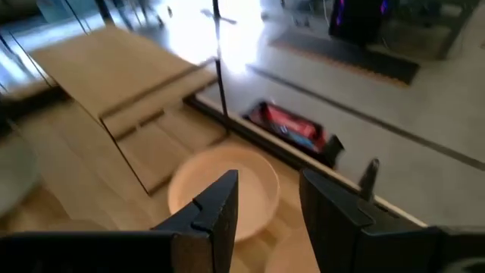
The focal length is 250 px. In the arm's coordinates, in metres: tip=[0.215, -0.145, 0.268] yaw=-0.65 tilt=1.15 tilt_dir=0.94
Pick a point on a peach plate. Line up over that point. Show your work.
Peach plate: pixel (256, 188)
Spot straight below the gripper: below the picture
Offset right in the picture ≈ -0.005 m
Offset up in the picture ≈ 0.181 m
Picture right, in the arm's axes = (cos(yaw), sin(yaw)) = (cos(-0.65), sin(-0.65)) = (0.796, -0.605)
Picture up, in the arm's axes = (-sin(yaw), cos(yaw)) = (0.605, 0.796)
Move = offset right * picture right + offset up * picture up = -0.005 * (0.796, -0.605) + 0.181 * (0.605, 0.796) = (0.106, 0.147) m
Goal = tip + move = (0.215, -0.145) + (0.106, 0.147) = (0.321, 0.002) m
Length of the move = sqrt(0.106^2 + 0.147^2) = 0.181 m
Lined up already (within 0.02 m)? 0.181 >= 0.02, so no
